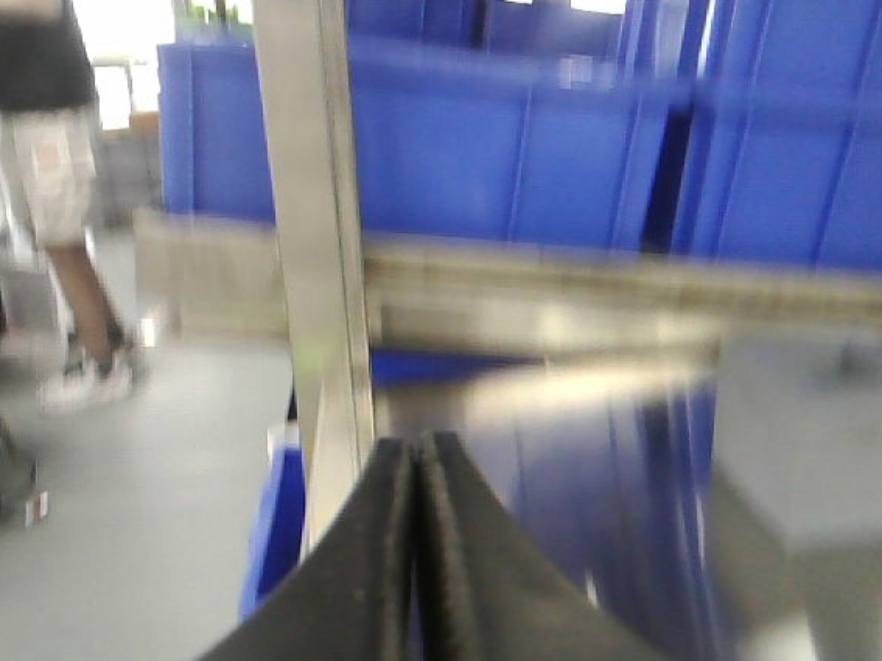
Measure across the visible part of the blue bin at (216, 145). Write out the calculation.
Actual span: about 15.0 cm
Edge pixels: (212, 45), (219, 215)
Span in pixels = sqrt((219 - 212)^2 + (215 - 45)^2) = 170 px
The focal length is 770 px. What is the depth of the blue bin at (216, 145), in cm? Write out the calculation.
Depth = focal length * actual span / span in pixels = 770 * 15.0 / 170 = 67.9 cm
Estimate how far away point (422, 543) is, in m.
0.11
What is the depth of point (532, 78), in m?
0.65
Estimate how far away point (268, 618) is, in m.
0.07
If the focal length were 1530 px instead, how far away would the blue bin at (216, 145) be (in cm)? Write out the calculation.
Depth = focal length * actual span / span in pixels = 1530 * 15.0 / 170 = 135.0 cm
